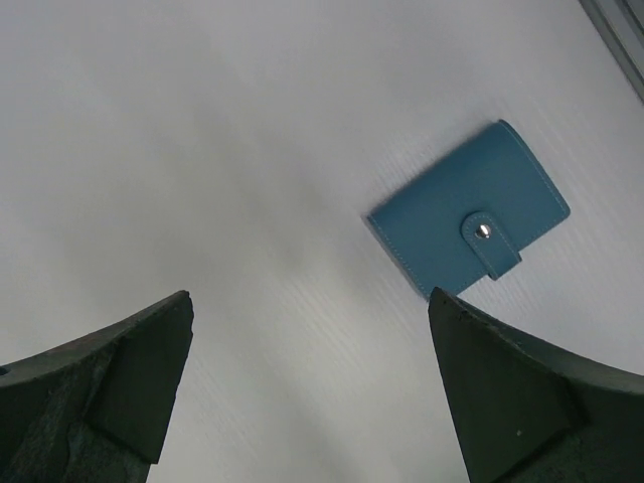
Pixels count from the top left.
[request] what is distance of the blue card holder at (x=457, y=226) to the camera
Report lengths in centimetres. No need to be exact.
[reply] Approximately 25 cm
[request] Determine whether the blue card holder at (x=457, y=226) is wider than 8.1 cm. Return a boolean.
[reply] True
